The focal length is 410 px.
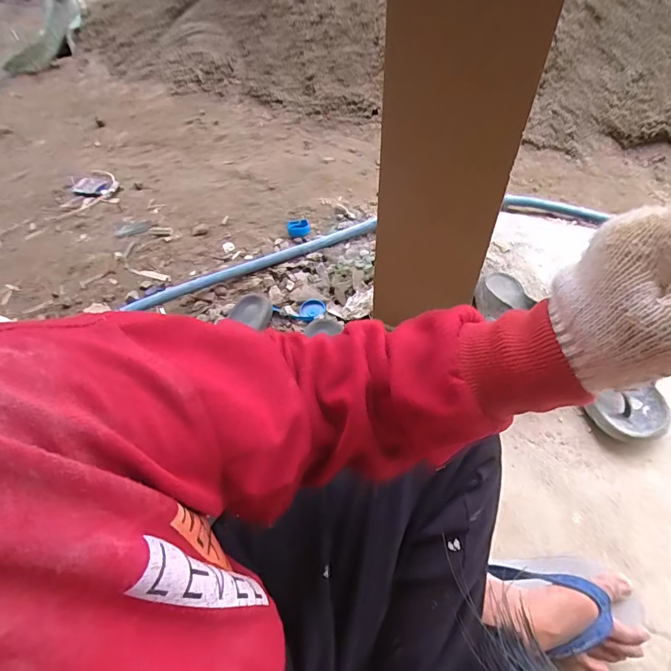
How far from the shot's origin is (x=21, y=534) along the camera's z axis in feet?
0.439

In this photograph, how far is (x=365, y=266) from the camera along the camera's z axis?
0.944 m

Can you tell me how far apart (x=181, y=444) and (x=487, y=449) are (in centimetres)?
32.6

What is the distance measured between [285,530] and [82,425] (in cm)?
29.3

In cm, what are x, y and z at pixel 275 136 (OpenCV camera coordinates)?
(-18.9, -62.4, 129.2)

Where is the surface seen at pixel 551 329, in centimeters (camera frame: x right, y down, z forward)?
(11.4, -0.3, 21.8)

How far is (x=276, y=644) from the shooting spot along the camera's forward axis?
0.267 m

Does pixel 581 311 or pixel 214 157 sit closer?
pixel 581 311

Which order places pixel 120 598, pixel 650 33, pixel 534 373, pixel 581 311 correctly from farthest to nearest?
pixel 650 33 > pixel 534 373 > pixel 581 311 > pixel 120 598

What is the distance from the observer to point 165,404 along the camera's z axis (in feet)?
0.636

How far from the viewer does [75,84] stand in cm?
174.1

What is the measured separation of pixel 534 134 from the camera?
1.152 meters

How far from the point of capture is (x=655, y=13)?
110.9cm

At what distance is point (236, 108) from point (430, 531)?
59.12 inches

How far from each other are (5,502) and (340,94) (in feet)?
4.680

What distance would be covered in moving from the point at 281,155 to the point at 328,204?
28.3 centimetres

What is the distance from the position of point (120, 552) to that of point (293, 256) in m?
0.871

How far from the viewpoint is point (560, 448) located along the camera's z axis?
2.040 feet

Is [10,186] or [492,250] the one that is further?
[10,186]

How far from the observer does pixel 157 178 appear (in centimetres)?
125.0

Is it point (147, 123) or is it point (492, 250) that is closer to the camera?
point (492, 250)

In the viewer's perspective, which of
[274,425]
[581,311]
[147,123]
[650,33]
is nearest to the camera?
[581,311]

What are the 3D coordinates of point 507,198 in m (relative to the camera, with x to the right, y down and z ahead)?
(0.442, -0.351, 1.060)
